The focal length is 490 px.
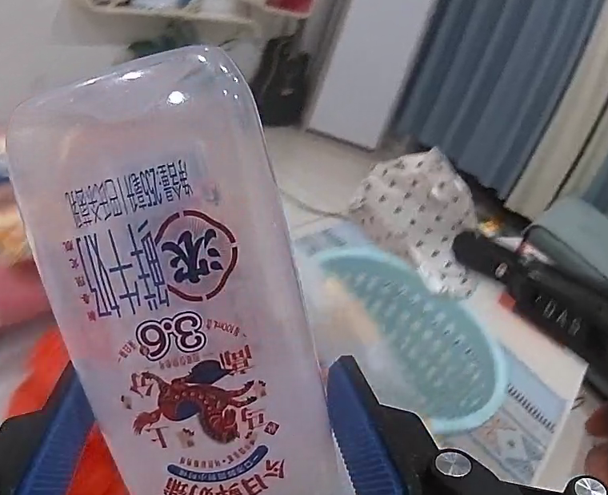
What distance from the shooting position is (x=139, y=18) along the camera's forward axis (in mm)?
1814

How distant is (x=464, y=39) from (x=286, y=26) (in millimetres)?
1064

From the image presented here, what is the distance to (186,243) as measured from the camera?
0.087m

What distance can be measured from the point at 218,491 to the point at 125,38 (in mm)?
2081

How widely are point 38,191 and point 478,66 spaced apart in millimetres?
2991

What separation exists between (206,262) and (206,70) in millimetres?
36

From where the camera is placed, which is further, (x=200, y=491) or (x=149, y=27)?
(x=149, y=27)

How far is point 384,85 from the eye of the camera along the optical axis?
266.5 cm

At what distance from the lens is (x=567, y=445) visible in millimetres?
1416

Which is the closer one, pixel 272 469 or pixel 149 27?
pixel 272 469

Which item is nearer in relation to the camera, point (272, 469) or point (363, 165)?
point (272, 469)

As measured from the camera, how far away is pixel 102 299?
87 millimetres

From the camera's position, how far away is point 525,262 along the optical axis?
22.2 centimetres

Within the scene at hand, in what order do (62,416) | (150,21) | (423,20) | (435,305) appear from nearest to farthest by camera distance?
(62,416) < (435,305) < (150,21) < (423,20)

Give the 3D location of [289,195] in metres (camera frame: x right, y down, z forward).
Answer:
(-0.062, -0.227, 2.138)

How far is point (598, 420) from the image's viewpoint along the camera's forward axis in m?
0.198

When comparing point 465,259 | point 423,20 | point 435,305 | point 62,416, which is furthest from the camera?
point 423,20

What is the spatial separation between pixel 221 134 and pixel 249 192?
0.012m

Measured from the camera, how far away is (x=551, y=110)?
8.136 ft

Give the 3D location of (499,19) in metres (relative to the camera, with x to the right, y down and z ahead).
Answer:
(1.198, -1.302, 2.519)

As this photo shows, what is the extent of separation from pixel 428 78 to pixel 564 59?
2.848 feet

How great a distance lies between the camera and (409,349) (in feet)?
2.114

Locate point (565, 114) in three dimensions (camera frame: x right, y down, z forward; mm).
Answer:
(1500, -726, 2433)
